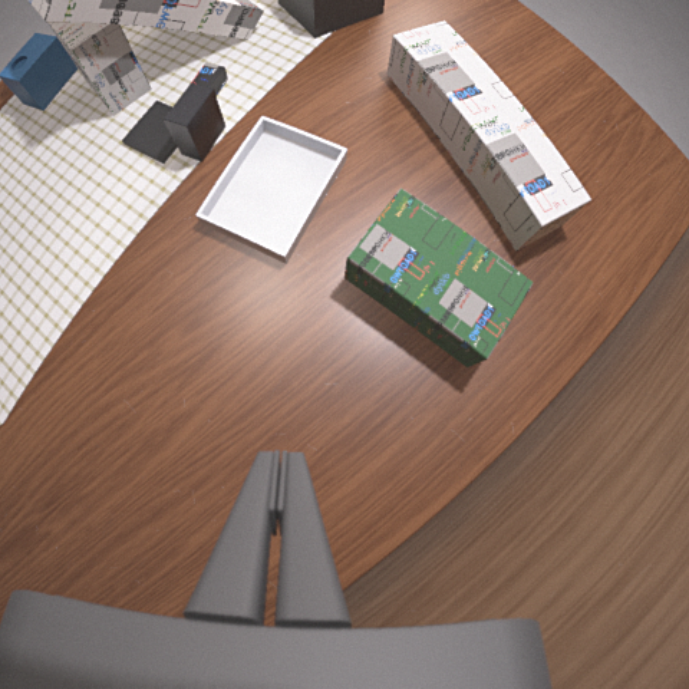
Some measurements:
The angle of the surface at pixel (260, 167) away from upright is 90 deg.
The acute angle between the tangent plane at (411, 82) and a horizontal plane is 90 deg.
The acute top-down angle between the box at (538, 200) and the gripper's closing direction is 61 deg.
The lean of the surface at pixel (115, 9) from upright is 0 deg.
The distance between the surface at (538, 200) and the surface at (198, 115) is 27 centimeters.
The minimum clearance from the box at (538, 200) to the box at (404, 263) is 4 centimeters.
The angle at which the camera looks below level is 80 deg.
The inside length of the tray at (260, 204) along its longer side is 10 centimeters.
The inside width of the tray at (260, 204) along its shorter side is 7 centimeters.
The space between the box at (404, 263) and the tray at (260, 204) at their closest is 4 centimeters.
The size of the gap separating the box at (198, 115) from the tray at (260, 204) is 3 centimeters.
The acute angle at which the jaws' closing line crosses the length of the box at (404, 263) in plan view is 36 deg.
